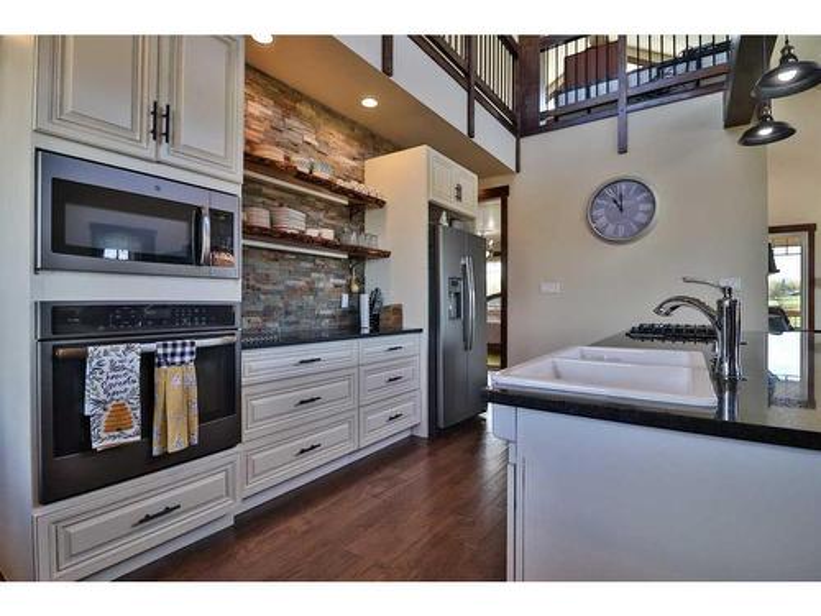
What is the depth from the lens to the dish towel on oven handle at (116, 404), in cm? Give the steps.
Edge pixels: (112, 344), (112, 447)
Real size parallel to the image plane: about 37.7 cm
Size in the image = 447 - 344 = 103 px
Focal length: about 420 px
Depth = focal length * real size / size in the image = 420 * 37.7 / 103 = 153.7 cm
